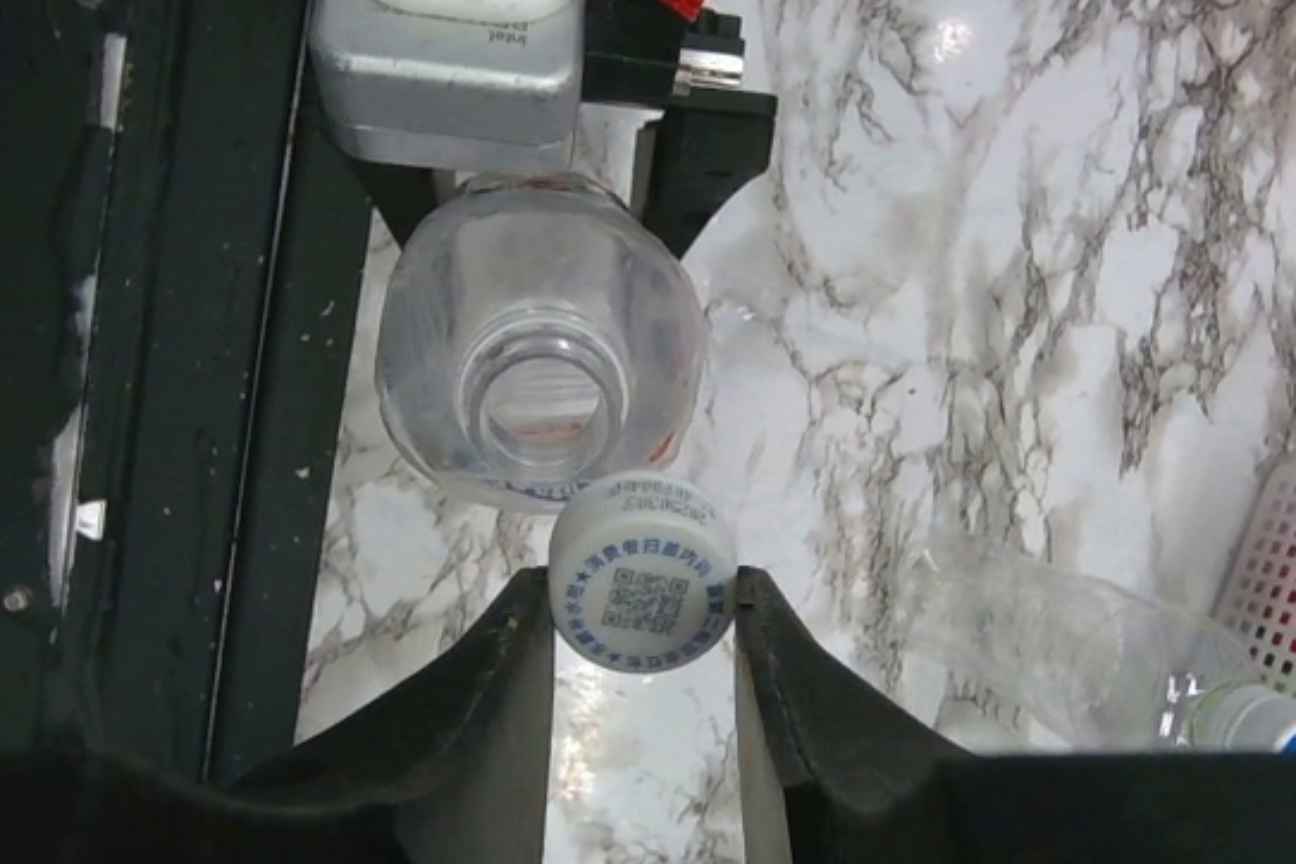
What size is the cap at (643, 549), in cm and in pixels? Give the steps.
Physical span ≈ 3.1 cm
Endpoints: (643, 473), (643, 671)
Span in pixels = 671 − 473 = 198 px
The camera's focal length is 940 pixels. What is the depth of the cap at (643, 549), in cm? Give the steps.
Depth = focal length × physical span ÷ span in pixels = 940 × 3.1 ÷ 198 = 14.7 cm
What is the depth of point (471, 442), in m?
0.172
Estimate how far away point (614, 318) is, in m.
0.182
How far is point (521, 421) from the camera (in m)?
0.167
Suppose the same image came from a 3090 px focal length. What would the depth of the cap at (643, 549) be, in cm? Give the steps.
Depth = focal length × physical span ÷ span in pixels = 3090 × 3.1 ÷ 198 = 48.4 cm
